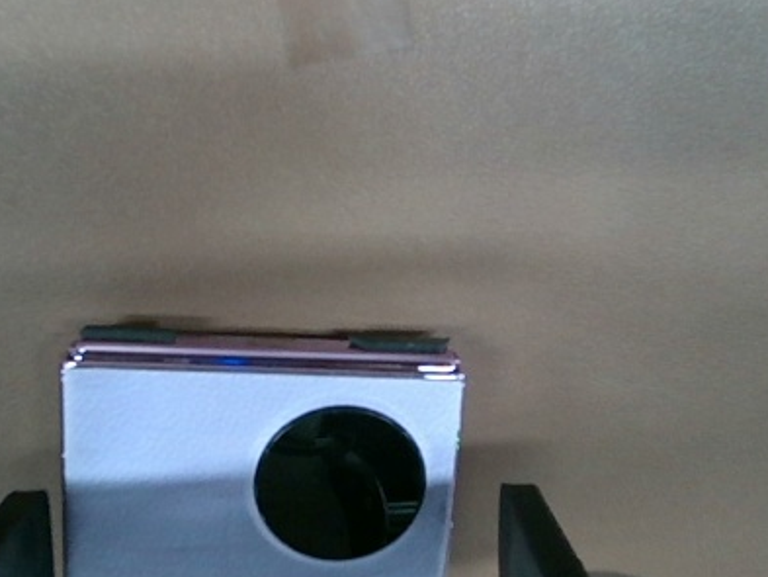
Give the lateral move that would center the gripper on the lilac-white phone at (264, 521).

0.1 centimeters left

